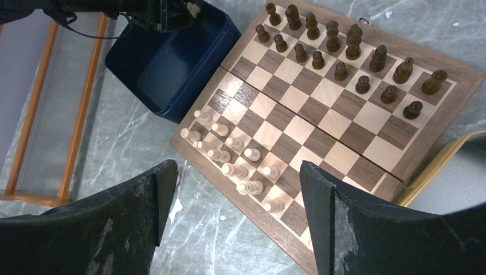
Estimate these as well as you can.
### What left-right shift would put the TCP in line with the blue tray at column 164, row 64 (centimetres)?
For the blue tray at column 164, row 64: 14.8 cm to the left.

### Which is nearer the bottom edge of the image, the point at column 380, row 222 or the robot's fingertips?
The point at column 380, row 222 is closer to the bottom edge than the robot's fingertips.

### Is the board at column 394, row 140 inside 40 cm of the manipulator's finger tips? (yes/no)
yes

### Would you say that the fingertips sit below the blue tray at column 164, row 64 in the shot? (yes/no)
Yes.

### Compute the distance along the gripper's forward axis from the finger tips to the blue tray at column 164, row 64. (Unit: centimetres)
Approximately 31.3 cm.

